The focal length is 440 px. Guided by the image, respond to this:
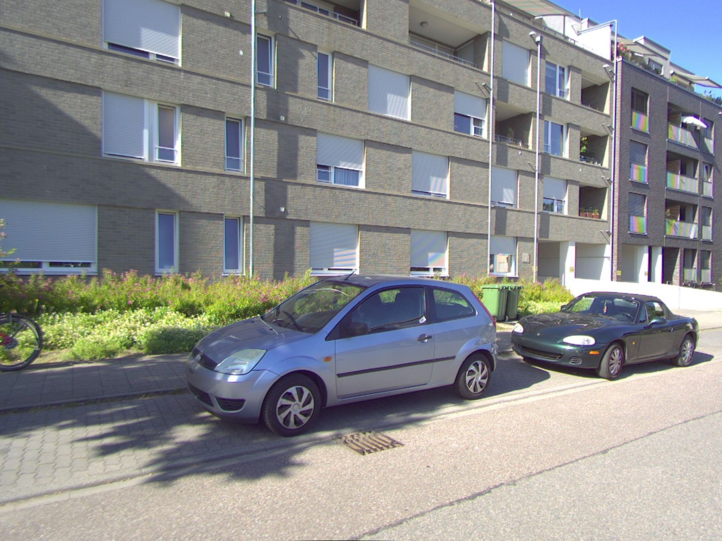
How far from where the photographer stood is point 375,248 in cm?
1715

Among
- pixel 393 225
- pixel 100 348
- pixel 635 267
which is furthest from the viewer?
pixel 635 267

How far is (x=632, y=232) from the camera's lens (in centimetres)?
2694

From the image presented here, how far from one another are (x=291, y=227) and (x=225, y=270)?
311cm

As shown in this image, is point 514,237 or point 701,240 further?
point 701,240

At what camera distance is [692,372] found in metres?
7.29

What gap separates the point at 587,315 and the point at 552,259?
74.2ft

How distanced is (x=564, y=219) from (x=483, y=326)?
2048 centimetres

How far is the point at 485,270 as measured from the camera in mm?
18724

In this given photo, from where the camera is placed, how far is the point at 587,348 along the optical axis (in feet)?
22.0

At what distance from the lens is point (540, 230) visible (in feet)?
74.3

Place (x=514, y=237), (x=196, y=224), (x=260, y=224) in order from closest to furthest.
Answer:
(x=196, y=224)
(x=260, y=224)
(x=514, y=237)

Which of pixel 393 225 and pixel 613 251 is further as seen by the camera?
pixel 613 251

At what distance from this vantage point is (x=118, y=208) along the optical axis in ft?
40.1

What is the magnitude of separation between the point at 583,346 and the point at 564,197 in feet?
63.6

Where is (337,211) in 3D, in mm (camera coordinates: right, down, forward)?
(-868, -2068, 16093)

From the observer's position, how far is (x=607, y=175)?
25983mm

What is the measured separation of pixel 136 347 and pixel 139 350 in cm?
21

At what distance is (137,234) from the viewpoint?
41.0 ft

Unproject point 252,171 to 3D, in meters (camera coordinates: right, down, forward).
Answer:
(-3.53, -3.11, 14.36)

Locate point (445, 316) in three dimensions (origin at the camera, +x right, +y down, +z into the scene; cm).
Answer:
(101, 53, 537)

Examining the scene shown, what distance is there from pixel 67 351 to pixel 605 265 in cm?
2685

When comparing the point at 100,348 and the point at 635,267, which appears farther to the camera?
the point at 635,267
